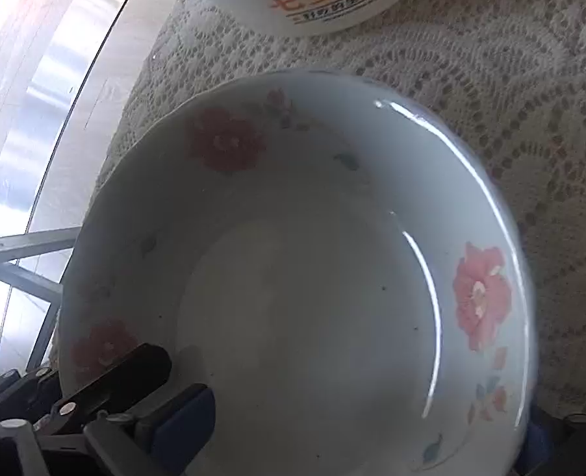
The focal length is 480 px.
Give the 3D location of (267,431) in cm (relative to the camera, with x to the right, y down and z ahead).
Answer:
(-1.0, 6.7, 16.0)

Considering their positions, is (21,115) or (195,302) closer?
(195,302)

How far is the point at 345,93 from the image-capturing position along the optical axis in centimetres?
12.6

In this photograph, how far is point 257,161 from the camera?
163 mm

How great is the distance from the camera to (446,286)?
13.6 centimetres

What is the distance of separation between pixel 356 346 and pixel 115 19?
1.168 m

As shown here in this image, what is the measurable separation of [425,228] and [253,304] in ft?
0.231

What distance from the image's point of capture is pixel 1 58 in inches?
58.23

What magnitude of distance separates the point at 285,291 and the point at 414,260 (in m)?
0.048

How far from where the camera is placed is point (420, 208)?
136 millimetres

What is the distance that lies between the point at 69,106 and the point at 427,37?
3.652ft

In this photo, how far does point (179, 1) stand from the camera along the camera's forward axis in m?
0.272

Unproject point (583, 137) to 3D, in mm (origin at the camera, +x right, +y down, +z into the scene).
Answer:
(104, -39, 151)

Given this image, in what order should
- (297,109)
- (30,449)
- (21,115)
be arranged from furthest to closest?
1. (21,115)
2. (297,109)
3. (30,449)

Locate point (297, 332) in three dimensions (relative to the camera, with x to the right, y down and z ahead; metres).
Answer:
(0.001, 0.032, 0.165)

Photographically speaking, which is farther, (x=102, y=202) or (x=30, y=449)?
(x=102, y=202)

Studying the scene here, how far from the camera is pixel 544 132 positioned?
0.158 m

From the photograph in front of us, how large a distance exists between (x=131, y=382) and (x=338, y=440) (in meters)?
0.079

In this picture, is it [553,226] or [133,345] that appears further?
[133,345]

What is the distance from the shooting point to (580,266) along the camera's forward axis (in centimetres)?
14.3

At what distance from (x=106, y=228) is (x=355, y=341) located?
0.102 metres

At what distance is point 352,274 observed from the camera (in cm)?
15.8

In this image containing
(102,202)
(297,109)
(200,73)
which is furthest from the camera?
(200,73)
